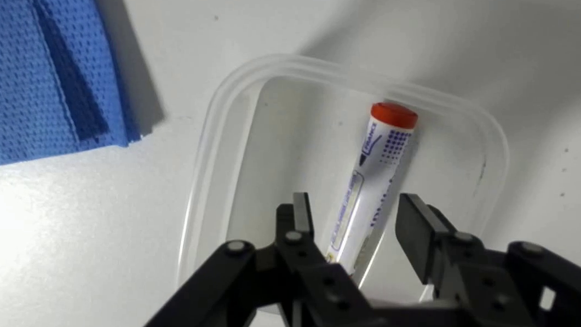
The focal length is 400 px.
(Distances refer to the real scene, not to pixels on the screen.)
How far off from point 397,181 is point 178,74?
0.402ft

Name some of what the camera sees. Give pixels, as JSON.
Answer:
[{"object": "clear plastic tub", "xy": [287, 64]}]

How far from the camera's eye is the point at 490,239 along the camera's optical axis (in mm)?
222

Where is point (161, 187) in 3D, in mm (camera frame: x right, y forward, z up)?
(-69, 214, -13)

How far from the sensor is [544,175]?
20.8 cm

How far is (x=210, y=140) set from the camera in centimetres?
20.4

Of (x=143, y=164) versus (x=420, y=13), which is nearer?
(x=420, y=13)

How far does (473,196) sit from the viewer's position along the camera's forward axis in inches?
8.39

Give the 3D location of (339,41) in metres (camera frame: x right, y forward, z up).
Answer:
(0.023, 0.185, 0.056)

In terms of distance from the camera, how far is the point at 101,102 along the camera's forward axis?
0.635 feet

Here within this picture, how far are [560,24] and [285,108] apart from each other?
12.9 centimetres

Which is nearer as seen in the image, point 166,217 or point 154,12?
point 154,12

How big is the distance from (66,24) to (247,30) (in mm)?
80

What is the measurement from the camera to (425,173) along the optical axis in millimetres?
209

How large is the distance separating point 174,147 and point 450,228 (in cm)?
13.7

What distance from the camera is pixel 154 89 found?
0.636ft

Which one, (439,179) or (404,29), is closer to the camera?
(404,29)

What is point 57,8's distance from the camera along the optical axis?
0.579ft
